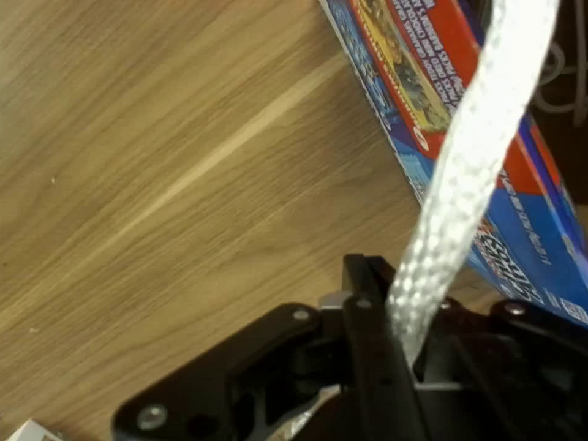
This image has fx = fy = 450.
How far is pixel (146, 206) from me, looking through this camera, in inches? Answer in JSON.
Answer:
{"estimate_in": 15.4}
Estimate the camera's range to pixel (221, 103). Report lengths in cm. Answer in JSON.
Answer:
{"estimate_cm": 36.4}
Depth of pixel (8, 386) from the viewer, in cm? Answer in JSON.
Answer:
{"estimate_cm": 44.5}
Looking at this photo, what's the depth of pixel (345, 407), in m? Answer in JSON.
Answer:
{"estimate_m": 0.089}
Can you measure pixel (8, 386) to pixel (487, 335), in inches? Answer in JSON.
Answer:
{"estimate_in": 19.5}
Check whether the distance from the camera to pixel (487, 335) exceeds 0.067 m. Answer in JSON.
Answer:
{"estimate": true}
